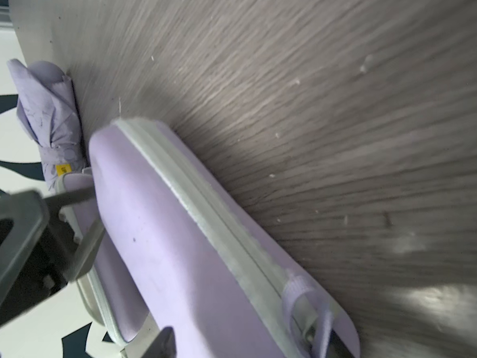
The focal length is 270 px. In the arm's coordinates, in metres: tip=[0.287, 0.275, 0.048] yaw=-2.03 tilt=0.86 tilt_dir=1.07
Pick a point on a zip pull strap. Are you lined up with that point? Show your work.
Zip pull strap: pixel (318, 332)
Where the gripper would land if it went straight down: (258, 340)
Gap right in the picture: about 0.017 m
Gap up in the picture: about 0.012 m
Picture right, in the arm's axes = (cos(yaw), sin(yaw)) = (cos(-2.03), sin(-2.03)) = (-0.443, -0.896)
Picture up, in the arm's axes = (-sin(yaw), cos(yaw)) = (0.896, -0.443)
Move = gap right * picture right + gap up * picture up = 0.017 * (-0.443, -0.896) + 0.012 * (0.896, -0.443) = (0.003, -0.021) m
Target = tip + move = (0.287, 0.275) + (0.003, -0.021) = (0.290, 0.254) m
Length of the move = sqrt(0.003^2 + (-0.021)^2) = 0.021 m
Lined up (within 0.02 m)? 0.021 >= 0.02, so no
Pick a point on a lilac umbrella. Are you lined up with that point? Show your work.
Lilac umbrella: pixel (50, 117)
Where the gripper would land if it went straight down: (258, 340)
Gap right in the picture: about -0.347 m
Gap up in the picture: about 0.021 m
Picture right, in the arm's axes = (cos(yaw), sin(yaw)) = (cos(-2.03), sin(-2.03)) = (-0.443, -0.896)
Picture up, in the arm's axes = (-sin(yaw), cos(yaw)) = (0.896, -0.443)
Move = gap right * picture right + gap up * picture up = -0.347 * (-0.443, -0.896) + 0.021 * (0.896, -0.443) = (0.173, 0.302) m
Target = tip + move = (0.287, 0.275) + (0.173, 0.302) = (0.460, 0.577) m
Length of the move = sqrt(0.173^2 + 0.302^2) = 0.348 m
Lined up (within 0.02 m)? 0.348 >= 0.02, so no
